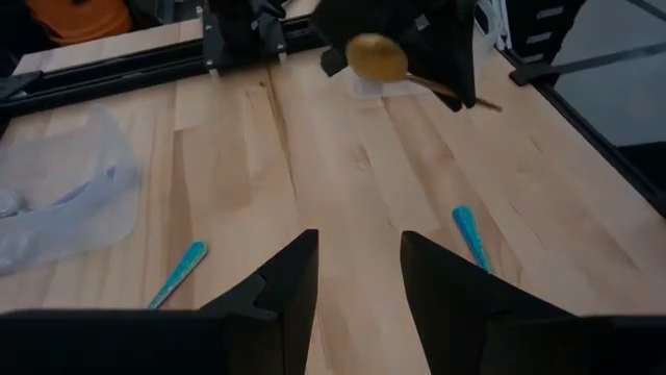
Scanning this photo from top to bottom, which of the gold spoon seen at (x=376, y=55) or the teal handle seen at (x=463, y=215) do you reach last?
the teal handle
To bring the camera into contact with one of the gold spoon seen at (x=376, y=55) or the teal handle seen at (x=463, y=215), which needs more travel?
the teal handle
Of the two sideways gaps around the teal handle seen at (x=463, y=215), is the gap to the left border the smaller one?
no
Which would a tape measure from the camera show a smaller reading for, the teal handle seen at (x=463, y=215) or the gold spoon seen at (x=376, y=55)?
the gold spoon
